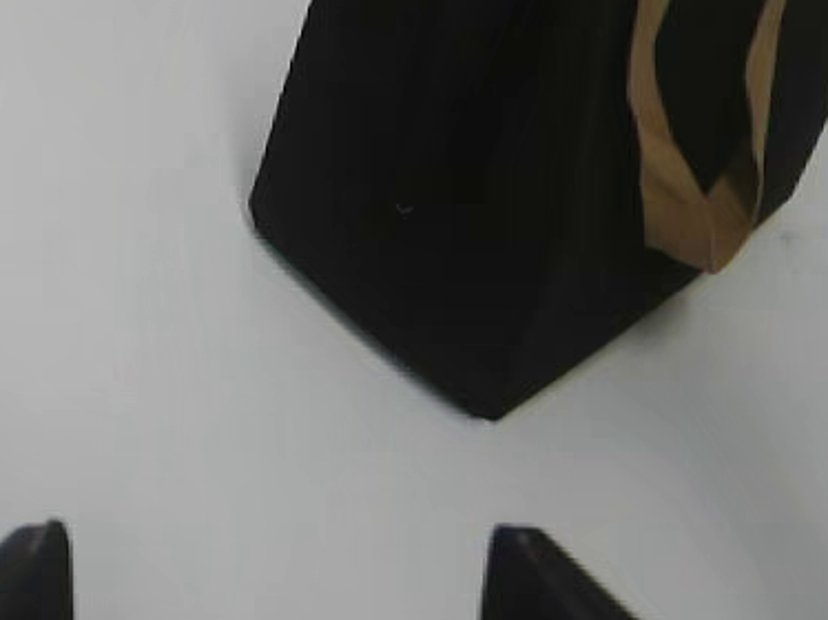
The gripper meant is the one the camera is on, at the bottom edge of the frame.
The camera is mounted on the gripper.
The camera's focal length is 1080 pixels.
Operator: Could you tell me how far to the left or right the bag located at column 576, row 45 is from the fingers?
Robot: Right 0.097 m
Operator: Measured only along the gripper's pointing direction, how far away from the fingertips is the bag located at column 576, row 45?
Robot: 0.254 m
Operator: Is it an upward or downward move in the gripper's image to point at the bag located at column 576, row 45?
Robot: Up
